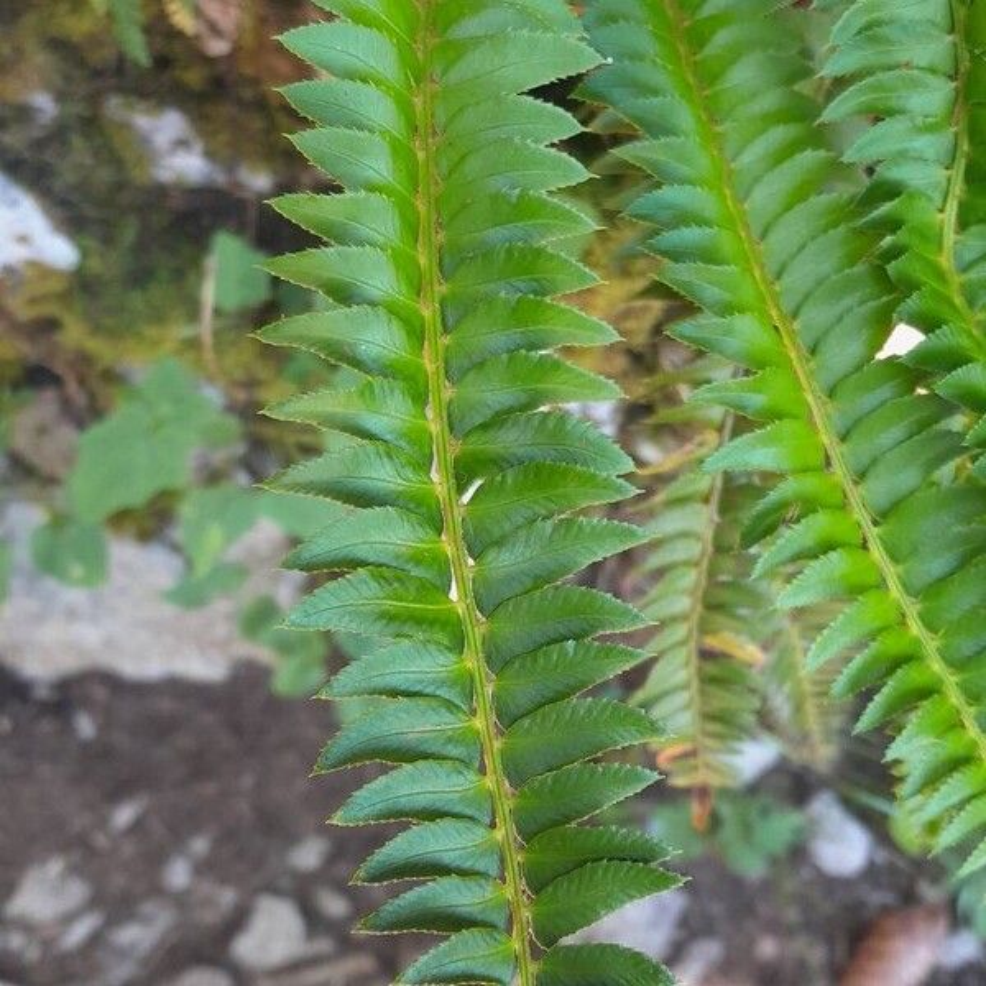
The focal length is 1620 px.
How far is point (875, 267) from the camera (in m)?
0.310
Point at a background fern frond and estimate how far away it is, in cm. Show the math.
Pixel: (700, 623)
Opposite edges: (704, 827), (720, 367)
Span in the image = √((720 − 704)² + (827 − 367)²) = 460 px
Physical span ≈ 10.3 cm
Distance = focal length × physical span ÷ span in the image = 1620 × 10.3 ÷ 460 = 36.3 cm
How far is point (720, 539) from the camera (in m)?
0.351
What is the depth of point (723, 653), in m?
0.368
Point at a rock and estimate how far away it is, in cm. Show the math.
Pixel: (168, 143)
Opposite edges: (110, 97), (221, 184)
Span in the image = √((221 − 110)² + (184 − 97)²) = 141 px
Physical span ≈ 3.2 cm
Distance = focal length × physical span ÷ span in the image = 1620 × 3.2 ÷ 141 = 36.8 cm
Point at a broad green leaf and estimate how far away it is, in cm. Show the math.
Pixel: (71, 551)
Opposite edges: (32, 534), (107, 567)
Span in the image = √((107 − 32)² + (567 − 534)²) = 82 px
Physical span ≈ 2.2 cm
Distance = focal length × physical span ÷ span in the image = 1620 × 2.2 ÷ 82 = 43.5 cm
